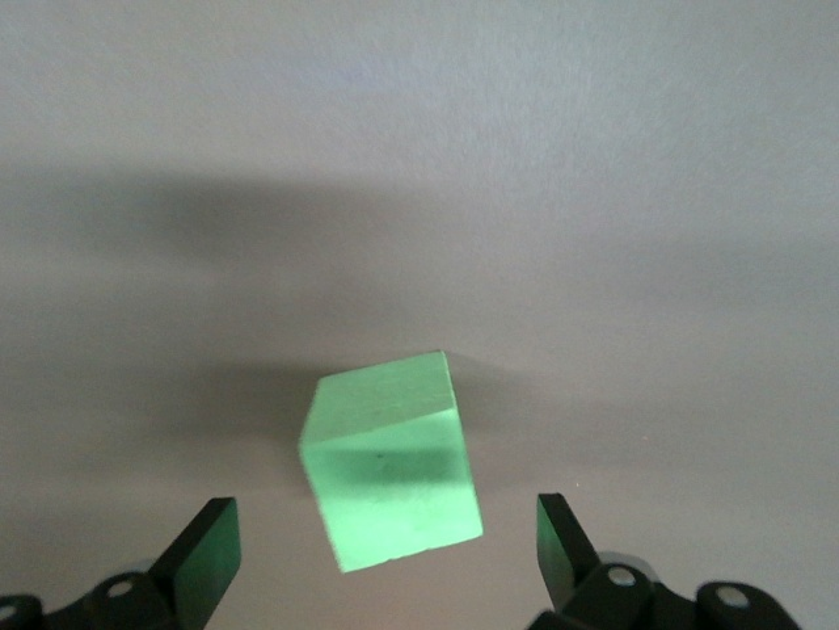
**Question:** Any idea how wide the green block is? Give it in centimeters. Tell me briefly.
**Answer:** 6.1 cm or so.

